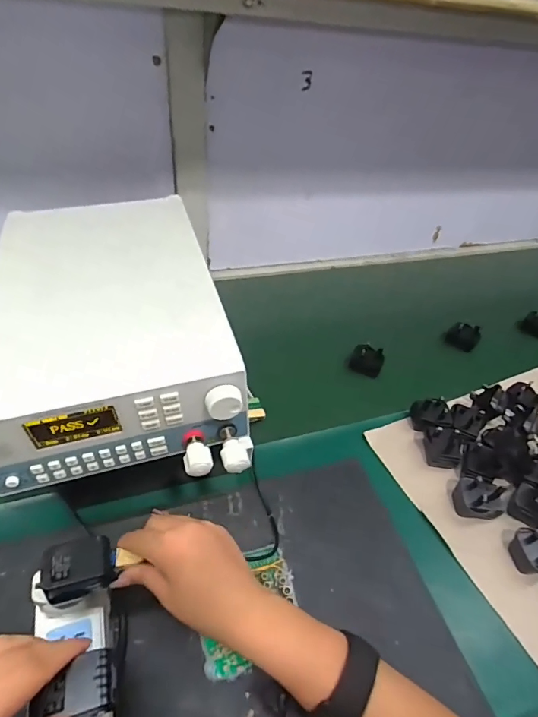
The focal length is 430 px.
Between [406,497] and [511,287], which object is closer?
[406,497]

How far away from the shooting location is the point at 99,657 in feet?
0.950

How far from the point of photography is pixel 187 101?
2.126ft

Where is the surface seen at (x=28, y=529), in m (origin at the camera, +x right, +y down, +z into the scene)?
(-0.240, 0.172, 0.434)

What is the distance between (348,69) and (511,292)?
0.533 m

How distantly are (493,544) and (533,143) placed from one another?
2.876 ft

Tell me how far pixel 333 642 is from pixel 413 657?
0.486 feet

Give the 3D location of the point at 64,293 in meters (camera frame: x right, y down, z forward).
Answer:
(-0.199, -0.063, 0.433)

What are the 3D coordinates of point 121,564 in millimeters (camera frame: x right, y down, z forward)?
(-118, 167, 346)

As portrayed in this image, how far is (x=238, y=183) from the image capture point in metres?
0.932

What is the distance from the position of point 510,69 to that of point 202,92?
61.6 cm

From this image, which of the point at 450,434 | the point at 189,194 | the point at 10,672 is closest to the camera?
the point at 10,672

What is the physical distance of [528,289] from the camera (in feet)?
2.762

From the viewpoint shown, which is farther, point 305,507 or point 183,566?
point 305,507

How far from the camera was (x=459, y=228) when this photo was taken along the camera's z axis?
99.5 centimetres

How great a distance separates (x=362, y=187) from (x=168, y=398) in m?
0.808

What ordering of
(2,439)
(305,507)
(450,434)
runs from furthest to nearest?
(450,434) > (305,507) > (2,439)

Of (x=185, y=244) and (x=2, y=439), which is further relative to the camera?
(x=185, y=244)

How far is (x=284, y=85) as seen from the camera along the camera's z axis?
32.59 inches

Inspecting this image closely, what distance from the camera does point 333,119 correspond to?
892 mm

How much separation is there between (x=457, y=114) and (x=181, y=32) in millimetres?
584

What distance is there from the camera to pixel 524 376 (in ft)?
2.205

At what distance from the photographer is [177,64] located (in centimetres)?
61.5
